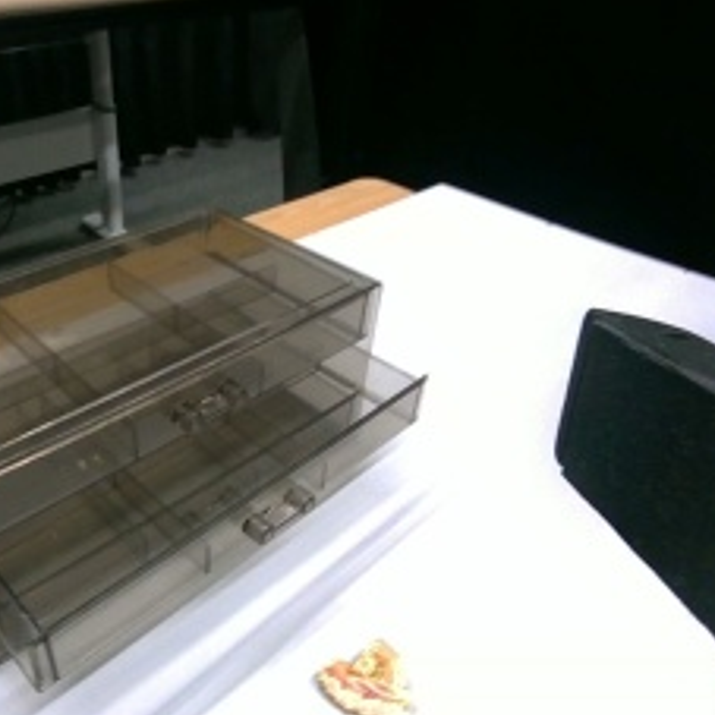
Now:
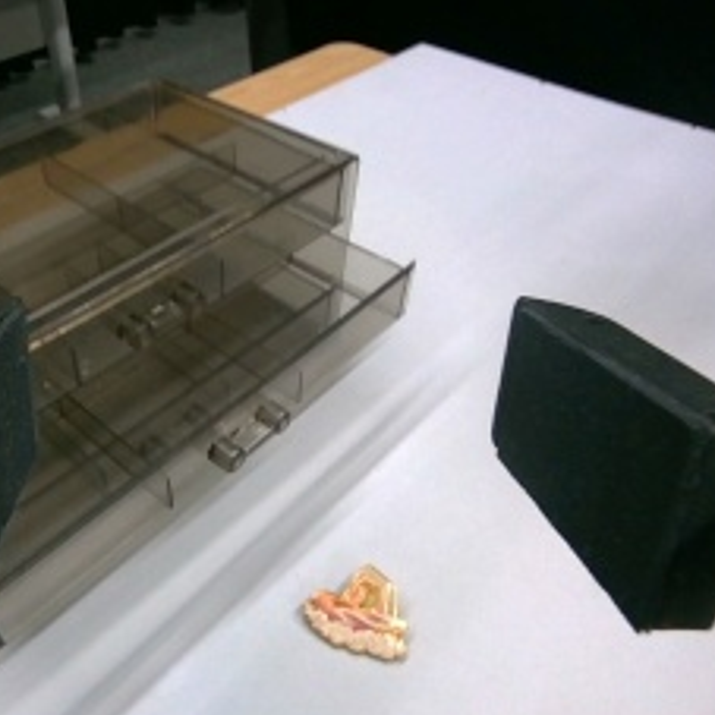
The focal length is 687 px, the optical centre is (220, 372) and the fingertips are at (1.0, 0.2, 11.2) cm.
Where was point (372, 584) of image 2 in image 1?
[382, 656]
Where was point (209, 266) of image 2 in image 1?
[251, 367]
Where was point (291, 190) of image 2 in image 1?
[323, 308]
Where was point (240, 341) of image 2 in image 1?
[273, 434]
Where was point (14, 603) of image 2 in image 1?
[73, 640]
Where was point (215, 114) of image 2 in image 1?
[258, 239]
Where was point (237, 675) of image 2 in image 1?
out of view
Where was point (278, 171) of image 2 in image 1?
[313, 291]
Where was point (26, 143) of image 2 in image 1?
[97, 254]
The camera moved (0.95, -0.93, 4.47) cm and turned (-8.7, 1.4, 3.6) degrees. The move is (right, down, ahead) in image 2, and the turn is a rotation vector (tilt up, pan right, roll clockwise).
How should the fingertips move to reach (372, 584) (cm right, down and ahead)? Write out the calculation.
Match in image 1: (382, 656)
Lens distortion: small
Without the rotation = (382, 656) rotated by (8.7, -1.4, -3.6) degrees = (371, 530)
Disparity in y = 530 - 584 = -54 px
Pixels from centre = 530 - 372 = 158 px
Depth = (focal length * move down - pixels from centre * move ahead) / disparity = (687 * (-0.93) - 158 * 4.47) / (-54) = (-638.91 - 706.26) / (-54) = -1345.17 / (-54) = 24.9 cm
Right of the camera = (x - centre x) * depth / focal length = (372 - 220) * 24.9 / 687 = 5.5 cm
Down from the camera = (y - centre y) * depth / focal length = (584 - 372) * 24.9 / 687 = 7.7 cm
From the fingertips = (right, down, depth) - fingertips = (5.5, 7.7, 24.9) - (1.0, 0.2, 11.2) = (4.5, 7.5, 13.7) cm
Would closing now pinch that exact spot? no
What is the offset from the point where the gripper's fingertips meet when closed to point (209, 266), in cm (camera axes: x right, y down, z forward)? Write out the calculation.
Match in image 1: (251, 367)
Lens distortion: small
Without the rotation = (251, 367) rotated by (8.7, -1.4, -3.6) degrees = (231, 260)
Disparity in x = 231 - 209 = 22 px
Pixels from centre = 231 - 220 = 11 px
Depth = (focal length * move right - pixels from centre * move ahead) / disparity = (687 * 0.95 - 11 * 4.47) / 22 = (652.65 - 49.17) / 22 = 603.48 / 22 = 27.4 cm
Right of the camera = (x - centre x) * depth / focal length = (209 - 220) * 27.4 / 687 = -0.4 cm
Down from the camera = (y - centre y) * depth / focal length = (266 - 372) * 27.4 / 687 = -4.2 cm
From the fingertips = (right, down, depth) - fingertips = (-0.4, -4.2, 27.4) - (1.0, 0.2, 11.2) = (-1.4, -4.4, 16.2) cm
Would closing now pinch that exact spot? no
